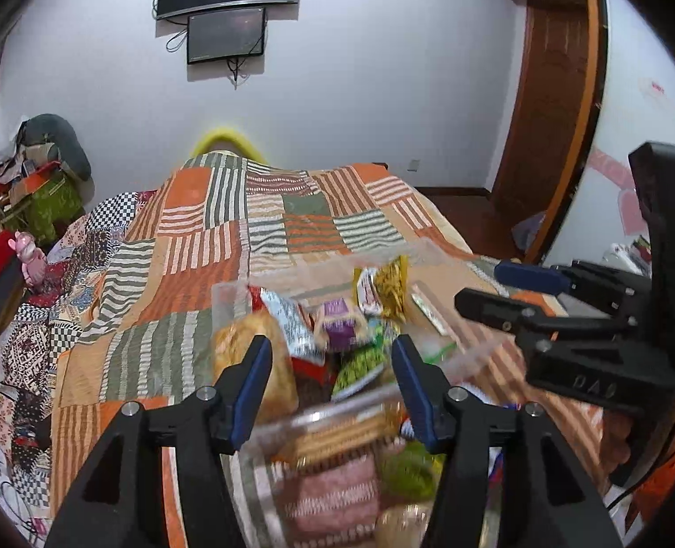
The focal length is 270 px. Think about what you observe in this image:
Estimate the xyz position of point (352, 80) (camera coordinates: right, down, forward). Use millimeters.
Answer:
(90, -1101, 1272)

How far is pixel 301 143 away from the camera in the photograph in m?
1.46

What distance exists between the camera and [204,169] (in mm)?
674

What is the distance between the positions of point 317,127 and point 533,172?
1588 mm

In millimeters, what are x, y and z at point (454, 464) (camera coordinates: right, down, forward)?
(30, 48, 52)

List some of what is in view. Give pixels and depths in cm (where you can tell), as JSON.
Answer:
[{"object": "red-and-silver pack", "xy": [283, 315]}, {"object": "purple pack", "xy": [339, 324], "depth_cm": 21.1}, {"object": "clear plastic bin", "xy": [426, 256]}, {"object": "wooden door", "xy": [549, 118]}, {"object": "yellow pack", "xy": [388, 292], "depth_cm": 26.3}, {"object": "patchwork quilt", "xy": [226, 232], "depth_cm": 53.2}]

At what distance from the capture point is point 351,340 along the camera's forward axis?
20.7 centimetres

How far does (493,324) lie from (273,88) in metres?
1.52

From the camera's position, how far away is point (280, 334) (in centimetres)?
18.4

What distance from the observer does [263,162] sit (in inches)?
57.02

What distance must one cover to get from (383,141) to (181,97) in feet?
4.09

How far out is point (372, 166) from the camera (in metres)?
0.75

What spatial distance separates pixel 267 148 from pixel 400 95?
2.922 ft

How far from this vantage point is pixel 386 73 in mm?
1281

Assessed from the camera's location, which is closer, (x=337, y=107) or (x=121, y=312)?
(x=121, y=312)

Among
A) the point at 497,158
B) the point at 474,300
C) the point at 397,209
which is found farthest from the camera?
the point at 497,158

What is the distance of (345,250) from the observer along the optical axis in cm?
53.5

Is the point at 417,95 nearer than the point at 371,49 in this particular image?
No
